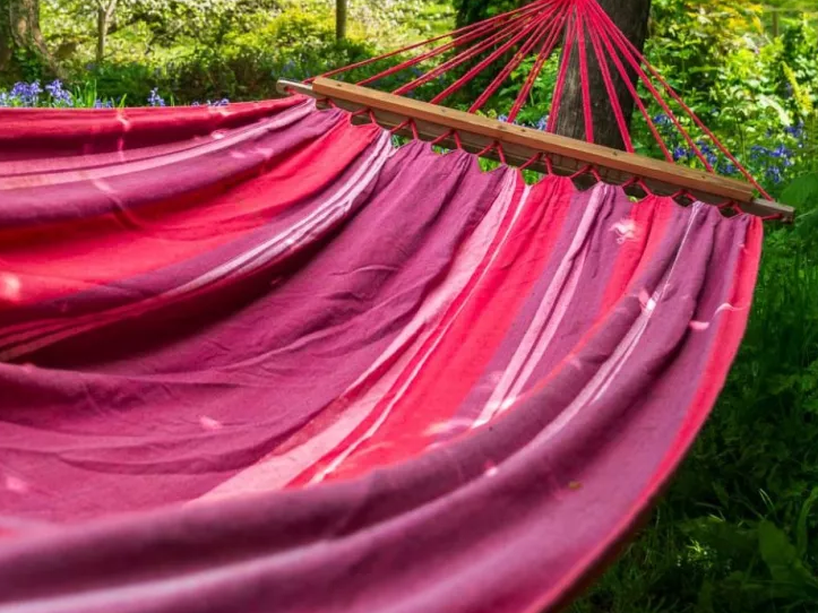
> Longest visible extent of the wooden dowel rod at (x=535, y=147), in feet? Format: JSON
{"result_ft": 3.0}
